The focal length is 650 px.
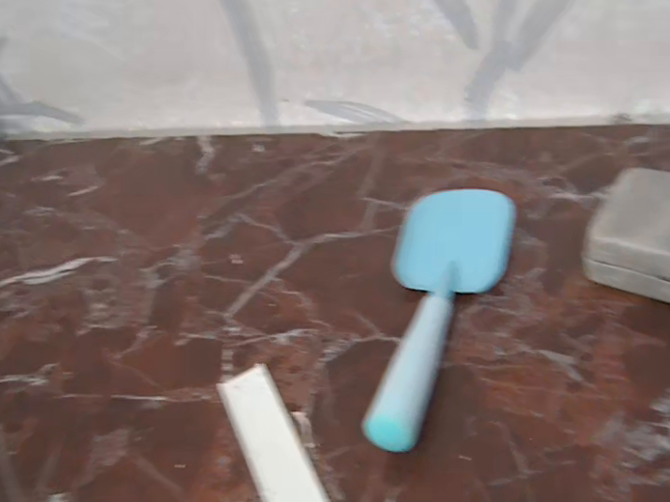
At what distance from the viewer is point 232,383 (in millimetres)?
405

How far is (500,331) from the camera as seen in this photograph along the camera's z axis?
38.3 centimetres

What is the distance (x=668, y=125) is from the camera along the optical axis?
48.1 centimetres

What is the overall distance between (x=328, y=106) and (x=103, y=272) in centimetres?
25.2

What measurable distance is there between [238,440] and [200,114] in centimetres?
40.8

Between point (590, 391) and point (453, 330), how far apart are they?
88mm

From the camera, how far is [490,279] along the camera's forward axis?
0.402 m

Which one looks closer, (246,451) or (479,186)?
(246,451)

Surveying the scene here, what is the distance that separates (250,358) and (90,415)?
111mm

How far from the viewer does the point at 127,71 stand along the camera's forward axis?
702 millimetres

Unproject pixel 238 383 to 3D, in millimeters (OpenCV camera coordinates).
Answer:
(-61, 80, 404)

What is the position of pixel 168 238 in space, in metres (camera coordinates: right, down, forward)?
(-0.136, -0.005, 0.545)

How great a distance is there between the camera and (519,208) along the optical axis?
1.503ft

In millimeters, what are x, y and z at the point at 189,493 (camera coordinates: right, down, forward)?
(-83, 130, 357)

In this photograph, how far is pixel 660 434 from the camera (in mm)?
311

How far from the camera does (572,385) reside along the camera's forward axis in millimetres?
344

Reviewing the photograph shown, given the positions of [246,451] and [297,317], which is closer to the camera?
[246,451]

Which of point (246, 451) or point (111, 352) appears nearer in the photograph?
point (246, 451)

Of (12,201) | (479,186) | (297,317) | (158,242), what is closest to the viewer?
(297,317)

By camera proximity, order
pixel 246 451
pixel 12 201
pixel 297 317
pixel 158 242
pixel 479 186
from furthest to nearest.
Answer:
pixel 12 201
pixel 158 242
pixel 479 186
pixel 297 317
pixel 246 451

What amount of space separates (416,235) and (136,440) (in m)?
0.218

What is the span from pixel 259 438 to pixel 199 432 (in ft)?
0.137

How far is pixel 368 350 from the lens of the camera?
1.310ft
